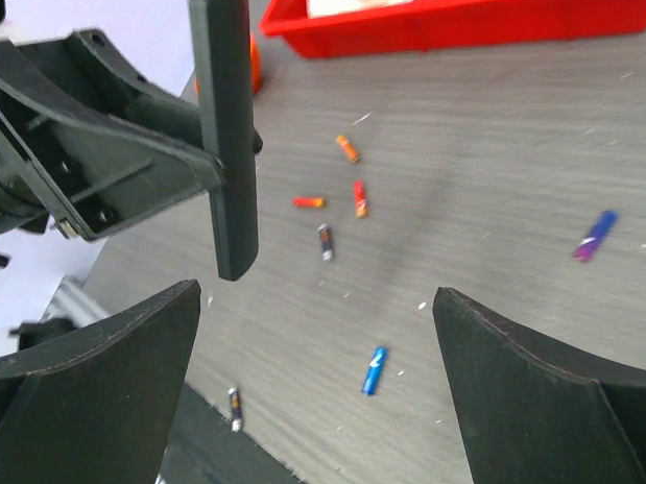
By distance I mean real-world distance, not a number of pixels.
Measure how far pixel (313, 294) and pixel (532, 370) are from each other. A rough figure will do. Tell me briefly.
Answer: They're about 361mm apart.
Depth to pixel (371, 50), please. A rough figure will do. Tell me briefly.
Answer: Approximately 503mm.
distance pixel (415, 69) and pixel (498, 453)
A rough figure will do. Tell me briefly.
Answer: About 450mm, straight-line.
